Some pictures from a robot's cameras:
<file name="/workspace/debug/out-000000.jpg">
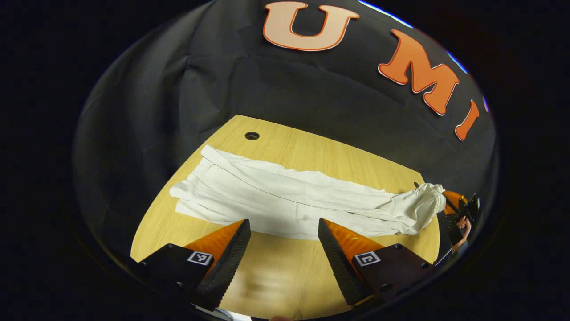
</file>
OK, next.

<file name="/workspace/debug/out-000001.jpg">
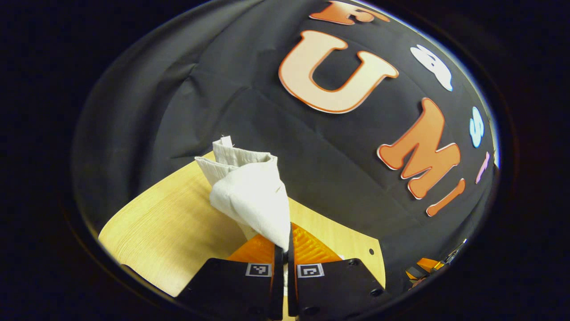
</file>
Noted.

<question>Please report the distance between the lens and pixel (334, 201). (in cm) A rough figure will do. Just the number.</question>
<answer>57</answer>
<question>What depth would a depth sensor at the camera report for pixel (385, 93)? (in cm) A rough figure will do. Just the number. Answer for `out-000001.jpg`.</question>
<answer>30</answer>
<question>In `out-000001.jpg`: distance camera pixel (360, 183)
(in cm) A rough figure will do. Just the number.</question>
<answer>48</answer>
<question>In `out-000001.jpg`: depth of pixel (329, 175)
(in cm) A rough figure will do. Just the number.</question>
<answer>51</answer>
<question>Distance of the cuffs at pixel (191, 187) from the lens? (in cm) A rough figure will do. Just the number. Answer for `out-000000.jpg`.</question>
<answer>30</answer>
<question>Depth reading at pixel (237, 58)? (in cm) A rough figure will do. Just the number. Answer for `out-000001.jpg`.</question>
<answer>32</answer>
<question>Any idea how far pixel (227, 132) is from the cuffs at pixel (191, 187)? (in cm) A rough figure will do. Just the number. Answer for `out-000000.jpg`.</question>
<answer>29</answer>
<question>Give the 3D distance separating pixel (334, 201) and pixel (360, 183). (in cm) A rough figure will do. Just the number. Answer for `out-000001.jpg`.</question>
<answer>15</answer>
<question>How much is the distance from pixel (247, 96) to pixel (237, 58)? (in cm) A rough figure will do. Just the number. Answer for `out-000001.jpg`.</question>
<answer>16</answer>
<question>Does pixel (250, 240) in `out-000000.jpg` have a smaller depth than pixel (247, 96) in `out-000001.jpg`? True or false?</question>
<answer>True.</answer>
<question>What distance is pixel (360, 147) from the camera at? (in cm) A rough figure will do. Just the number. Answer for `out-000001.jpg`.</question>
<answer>42</answer>
